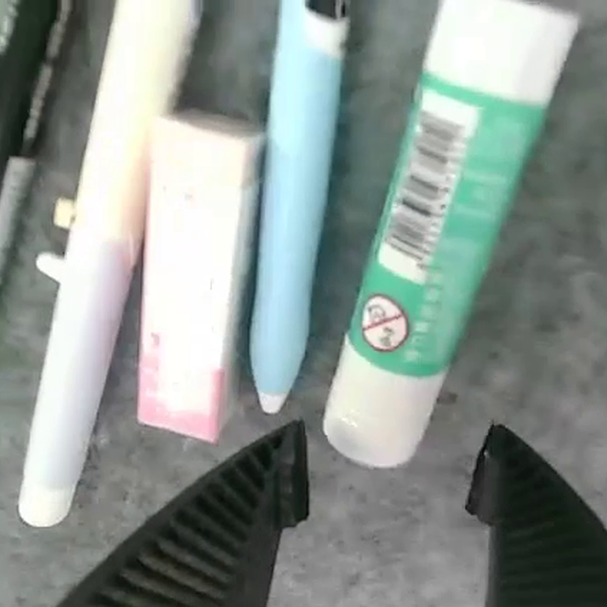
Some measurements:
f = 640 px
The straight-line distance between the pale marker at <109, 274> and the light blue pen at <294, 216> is 4 centimetres.
